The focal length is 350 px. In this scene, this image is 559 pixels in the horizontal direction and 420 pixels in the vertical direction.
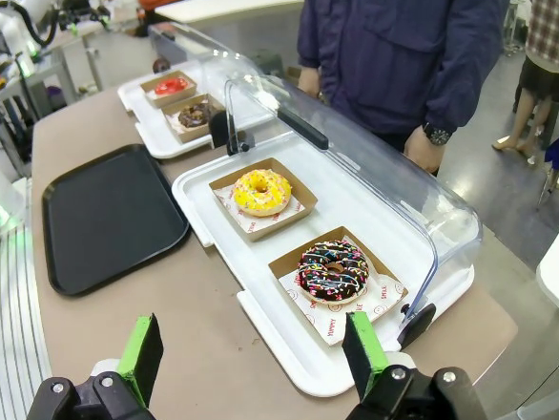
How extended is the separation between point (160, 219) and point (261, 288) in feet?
0.756

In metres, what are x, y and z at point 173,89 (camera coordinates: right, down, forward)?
(-0.271, -0.311, 0.831)

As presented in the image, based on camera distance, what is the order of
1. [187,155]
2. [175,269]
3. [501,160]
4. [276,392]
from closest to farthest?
[276,392] < [175,269] < [187,155] < [501,160]

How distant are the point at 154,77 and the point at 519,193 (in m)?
1.800

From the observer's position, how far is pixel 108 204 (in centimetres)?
61.0

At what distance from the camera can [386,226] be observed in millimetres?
499

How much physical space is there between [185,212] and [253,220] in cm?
11.7

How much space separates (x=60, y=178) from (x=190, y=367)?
53.0 cm

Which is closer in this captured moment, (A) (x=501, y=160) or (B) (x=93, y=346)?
(B) (x=93, y=346)

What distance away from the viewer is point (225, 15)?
55.02 inches

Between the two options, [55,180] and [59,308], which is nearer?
[59,308]

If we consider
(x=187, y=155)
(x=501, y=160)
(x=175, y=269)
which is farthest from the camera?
(x=501, y=160)

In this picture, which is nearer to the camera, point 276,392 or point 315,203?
point 276,392

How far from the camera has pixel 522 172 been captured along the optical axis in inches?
65.65

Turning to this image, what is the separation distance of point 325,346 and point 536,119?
2079 millimetres

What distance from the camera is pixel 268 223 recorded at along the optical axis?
53.5 cm

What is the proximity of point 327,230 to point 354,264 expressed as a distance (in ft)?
0.295

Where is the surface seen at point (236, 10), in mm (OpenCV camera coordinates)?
(-191, -905, 1399)

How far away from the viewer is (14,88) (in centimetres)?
140.7

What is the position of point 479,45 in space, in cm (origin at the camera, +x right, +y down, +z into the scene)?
(35.2, -28.9, 49.2)

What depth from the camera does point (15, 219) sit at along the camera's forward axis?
748 millimetres

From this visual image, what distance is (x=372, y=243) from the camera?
19.17 inches

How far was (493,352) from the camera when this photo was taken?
1.222 feet
